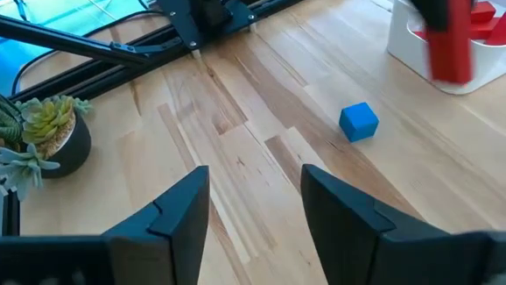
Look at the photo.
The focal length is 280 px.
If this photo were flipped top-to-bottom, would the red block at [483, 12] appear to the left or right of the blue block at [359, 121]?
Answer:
Right.
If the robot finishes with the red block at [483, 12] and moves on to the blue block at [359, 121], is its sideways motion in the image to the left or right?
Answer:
Left.
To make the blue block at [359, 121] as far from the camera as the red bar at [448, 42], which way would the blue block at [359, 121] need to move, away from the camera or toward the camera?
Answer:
Toward the camera.
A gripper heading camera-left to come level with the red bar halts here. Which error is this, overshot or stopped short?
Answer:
Overshot.
